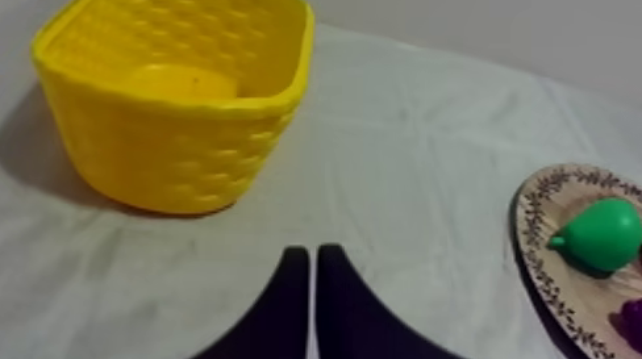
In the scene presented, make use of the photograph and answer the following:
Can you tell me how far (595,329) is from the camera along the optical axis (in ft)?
1.220

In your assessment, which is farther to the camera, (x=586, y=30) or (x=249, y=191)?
(x=586, y=30)

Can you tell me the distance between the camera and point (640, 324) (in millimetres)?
367

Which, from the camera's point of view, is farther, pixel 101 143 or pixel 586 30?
pixel 586 30

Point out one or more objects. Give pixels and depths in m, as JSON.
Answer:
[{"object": "pear", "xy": [601, 237], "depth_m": 0.411}]

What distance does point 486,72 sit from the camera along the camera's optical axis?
2.335 ft

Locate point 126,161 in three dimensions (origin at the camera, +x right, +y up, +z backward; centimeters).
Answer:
(-12.8, 1.2, -31.9)

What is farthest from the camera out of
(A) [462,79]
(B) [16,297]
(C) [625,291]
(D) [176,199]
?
(A) [462,79]

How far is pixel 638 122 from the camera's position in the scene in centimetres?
75.3

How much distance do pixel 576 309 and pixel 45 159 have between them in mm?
463

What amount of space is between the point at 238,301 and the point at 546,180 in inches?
14.27

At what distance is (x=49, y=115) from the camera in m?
0.417

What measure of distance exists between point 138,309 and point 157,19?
299 millimetres

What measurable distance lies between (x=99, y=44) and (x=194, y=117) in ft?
0.633

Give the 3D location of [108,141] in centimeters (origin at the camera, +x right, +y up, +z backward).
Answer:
(-13.6, 2.4, -30.7)

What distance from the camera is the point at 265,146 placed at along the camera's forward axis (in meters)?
0.347

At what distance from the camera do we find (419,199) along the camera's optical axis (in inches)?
17.99

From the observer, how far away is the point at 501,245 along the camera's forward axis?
43.7 cm
